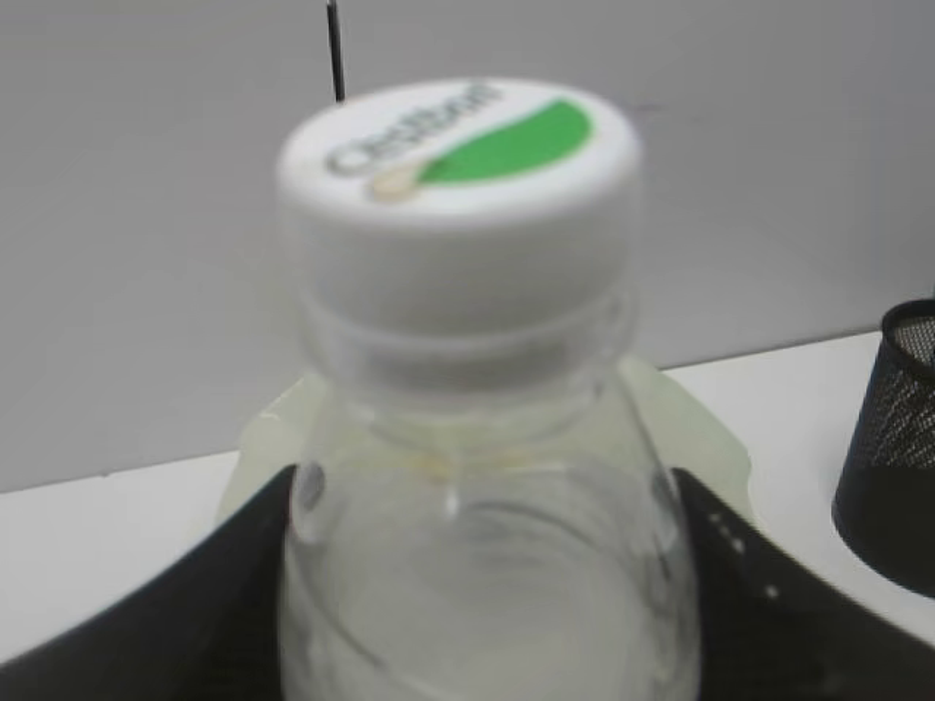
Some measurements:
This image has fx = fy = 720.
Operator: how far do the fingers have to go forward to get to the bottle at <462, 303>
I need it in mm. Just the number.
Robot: 220
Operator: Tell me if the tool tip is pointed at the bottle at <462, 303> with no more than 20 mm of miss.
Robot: No
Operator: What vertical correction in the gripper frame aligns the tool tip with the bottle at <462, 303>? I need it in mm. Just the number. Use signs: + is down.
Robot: 40
